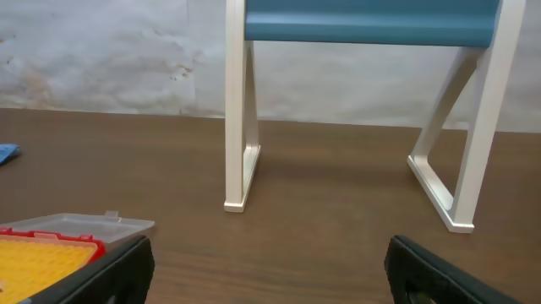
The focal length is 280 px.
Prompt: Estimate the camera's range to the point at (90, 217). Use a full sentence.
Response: The depth of the point at (90, 217) is 352 millimeters.

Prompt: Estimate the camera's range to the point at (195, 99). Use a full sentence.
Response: The depth of the point at (195, 99) is 634 millimeters.

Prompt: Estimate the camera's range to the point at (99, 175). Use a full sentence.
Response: The depth of the point at (99, 175) is 441 millimeters.

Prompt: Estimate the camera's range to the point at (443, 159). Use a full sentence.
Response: The depth of the point at (443, 159) is 489 millimeters.

